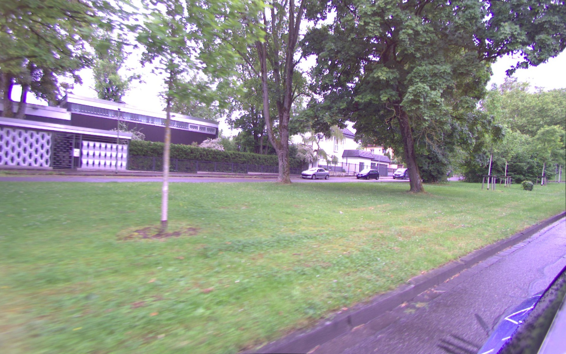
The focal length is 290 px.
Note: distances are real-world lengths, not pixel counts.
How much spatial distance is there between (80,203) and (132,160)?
18.7m

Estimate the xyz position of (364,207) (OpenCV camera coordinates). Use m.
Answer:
(2.83, 1.08, 9.66)

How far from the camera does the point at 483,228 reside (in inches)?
281

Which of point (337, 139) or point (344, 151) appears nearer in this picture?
point (337, 139)

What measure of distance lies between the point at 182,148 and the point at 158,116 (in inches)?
274

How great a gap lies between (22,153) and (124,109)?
35.4 ft

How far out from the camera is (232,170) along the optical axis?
1235 inches

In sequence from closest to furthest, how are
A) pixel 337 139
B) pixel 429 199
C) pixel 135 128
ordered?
1. pixel 429 199
2. pixel 135 128
3. pixel 337 139

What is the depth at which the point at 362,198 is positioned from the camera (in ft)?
39.8

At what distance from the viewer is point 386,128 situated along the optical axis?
1747cm

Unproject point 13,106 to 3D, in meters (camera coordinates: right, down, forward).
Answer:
(-21.36, -5.14, 23.49)

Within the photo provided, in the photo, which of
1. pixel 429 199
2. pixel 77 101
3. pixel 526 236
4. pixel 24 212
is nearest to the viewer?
pixel 24 212

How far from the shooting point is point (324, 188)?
15783mm

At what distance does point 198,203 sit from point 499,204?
1202cm

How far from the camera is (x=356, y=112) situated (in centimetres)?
1688

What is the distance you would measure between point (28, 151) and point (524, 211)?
27516mm

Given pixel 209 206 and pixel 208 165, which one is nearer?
pixel 209 206

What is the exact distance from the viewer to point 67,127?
21.1 metres

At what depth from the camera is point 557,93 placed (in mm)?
50635

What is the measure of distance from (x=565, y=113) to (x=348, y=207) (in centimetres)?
5520

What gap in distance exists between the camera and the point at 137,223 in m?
5.68

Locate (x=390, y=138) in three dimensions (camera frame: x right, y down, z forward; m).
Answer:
(7.53, -2.31, 19.81)
